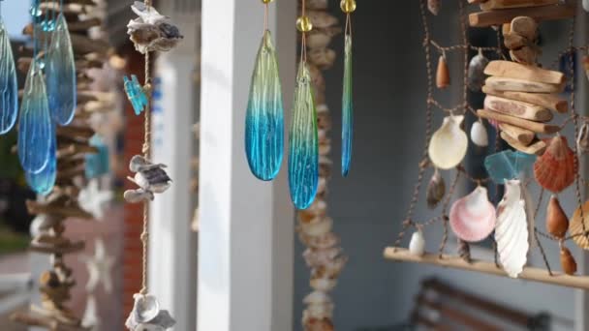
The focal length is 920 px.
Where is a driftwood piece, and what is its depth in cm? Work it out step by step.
Pixel: (520, 13)
Edges: (468, 19), (574, 10)
Size in the image = sqrt((574 - 468)**2 + (19 - 10)**2) = 106 px
Actual size ~ 8.3 cm
Depth = focal length * actual size / size in the image = 920 * 8.3 / 106 = 72.0 cm
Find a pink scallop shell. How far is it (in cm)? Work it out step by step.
Pixel: (473, 216)
Edges: (466, 240), (481, 187)
Size in the image = sqrt((481 - 466)**2 + (240 - 187)**2) = 55 px
Actual size ~ 4.8 cm
Depth = focal length * actual size / size in the image = 920 * 4.8 / 55 = 80.3 cm
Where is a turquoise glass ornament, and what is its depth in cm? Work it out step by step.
Pixel: (264, 115)
Edges: (263, 179), (266, 30)
Size in the image = sqrt((266 - 263)**2 + (179 - 30)**2) = 149 px
Actual size ~ 10.6 cm
Depth = focal length * actual size / size in the image = 920 * 10.6 / 149 = 65.4 cm
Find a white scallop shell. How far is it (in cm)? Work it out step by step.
Pixel: (511, 229)
Edges: (511, 180), (512, 277)
Size in the image = sqrt((512 - 511)**2 + (277 - 180)**2) = 97 px
Actual size ~ 7.9 cm
Depth = focal length * actual size / size in the image = 920 * 7.9 / 97 = 74.9 cm
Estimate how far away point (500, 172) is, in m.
0.766
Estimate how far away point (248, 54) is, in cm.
77.2
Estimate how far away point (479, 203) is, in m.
0.792
